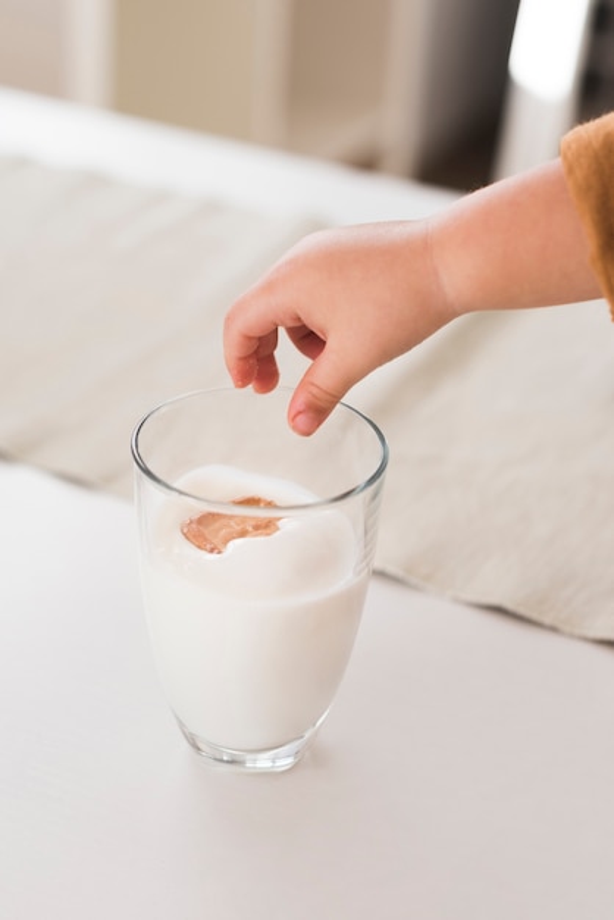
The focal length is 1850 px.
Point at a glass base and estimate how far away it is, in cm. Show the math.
Location: (250, 757)
Endpoints: (190, 745), (301, 754)
Size in pixels = sqrt((301 - 190)^2 + (754 - 745)^2) = 111 px
Actual size ≈ 3.7 cm
Distance = focal length * actual size / size in pixels = 1850 * 3.7 / 111 = 61.7 cm
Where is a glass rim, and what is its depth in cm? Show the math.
Location: (254, 510)
Endpoints: (131, 448), (384, 472)
Size in pixels = sqrt((384 - 131)^2 + (472 - 448)^2) = 254 px
Actual size ≈ 7.7 cm
Distance = focal length * actual size / size in pixels = 1850 * 7.7 / 254 = 56.1 cm
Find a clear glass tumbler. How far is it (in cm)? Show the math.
Location: (253, 565)
Endpoints: (253, 394), (253, 767)
Size in pixels = 767 - 394 = 373 px
Actual size ≈ 12.0 cm
Distance = focal length * actual size / size in pixels = 1850 * 12.0 / 373 = 59.5 cm
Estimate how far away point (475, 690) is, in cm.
66.4
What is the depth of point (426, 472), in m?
0.794
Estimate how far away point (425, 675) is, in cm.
66.9
